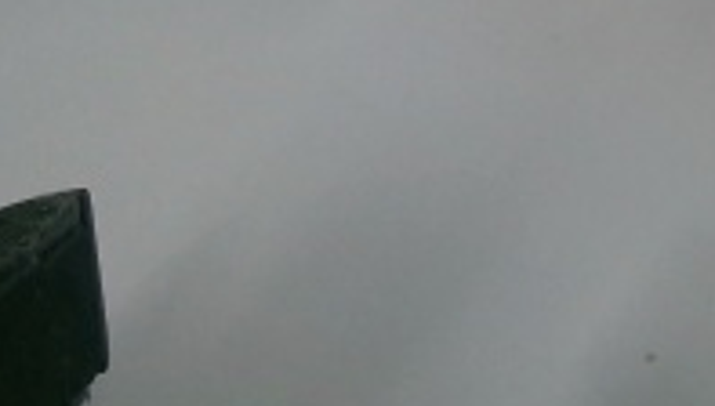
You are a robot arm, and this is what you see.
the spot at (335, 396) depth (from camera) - 15 centimeters
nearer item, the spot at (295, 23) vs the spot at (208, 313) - the spot at (208, 313)
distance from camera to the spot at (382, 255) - 17 centimeters
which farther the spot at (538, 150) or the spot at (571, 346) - the spot at (538, 150)
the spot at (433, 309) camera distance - 16 centimeters
